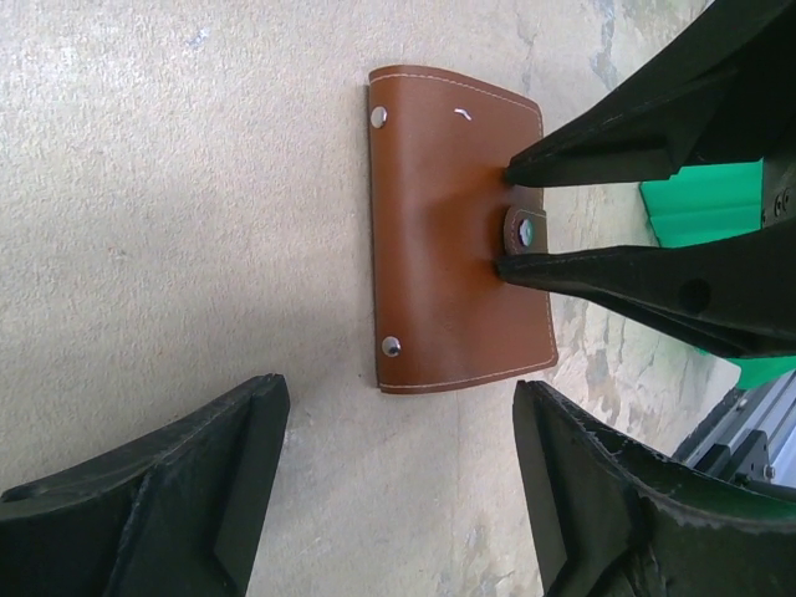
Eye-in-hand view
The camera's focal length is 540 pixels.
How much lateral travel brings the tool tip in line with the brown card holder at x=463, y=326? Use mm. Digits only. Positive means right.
20
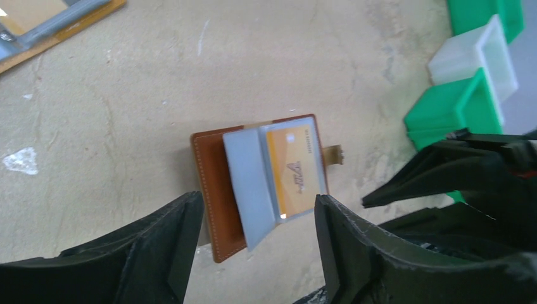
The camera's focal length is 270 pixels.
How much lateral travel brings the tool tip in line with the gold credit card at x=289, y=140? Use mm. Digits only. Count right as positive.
25
